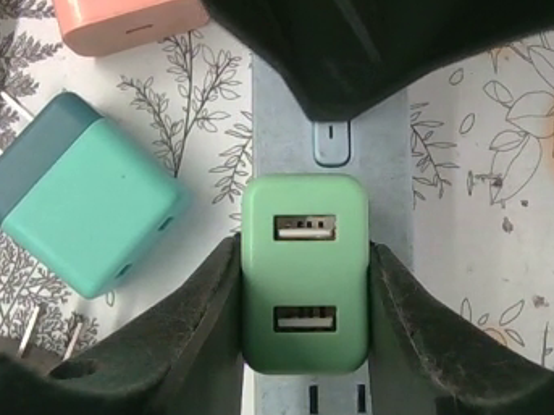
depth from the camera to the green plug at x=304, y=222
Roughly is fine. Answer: 13 cm
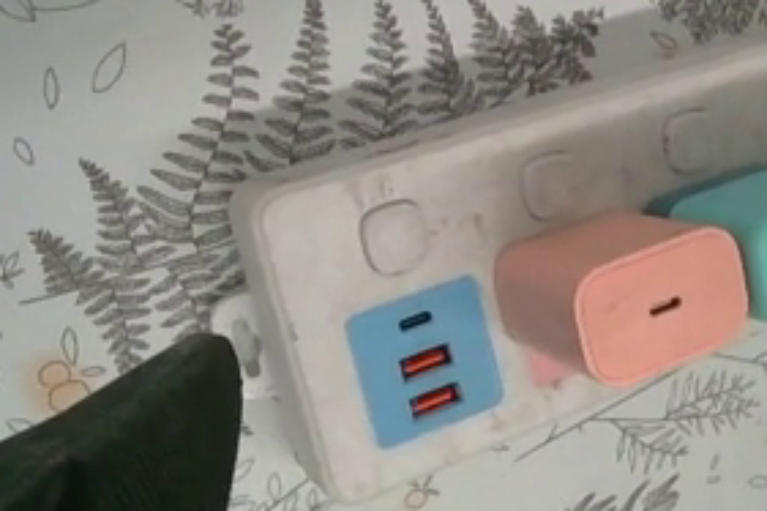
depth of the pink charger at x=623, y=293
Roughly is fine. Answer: 23 cm
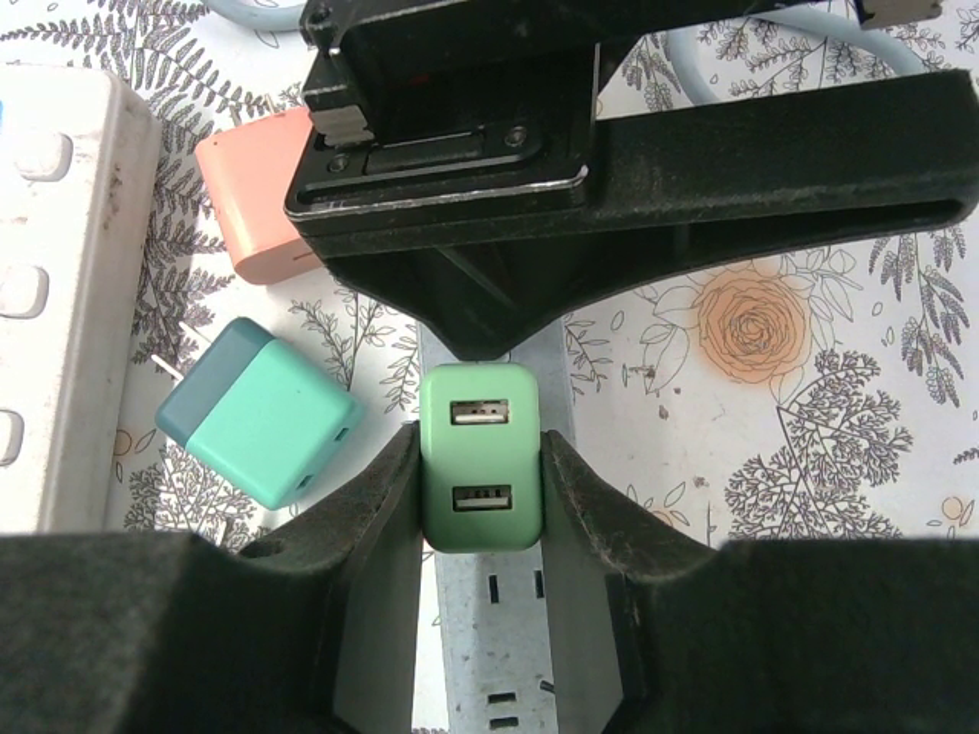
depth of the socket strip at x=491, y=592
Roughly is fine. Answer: 17 cm
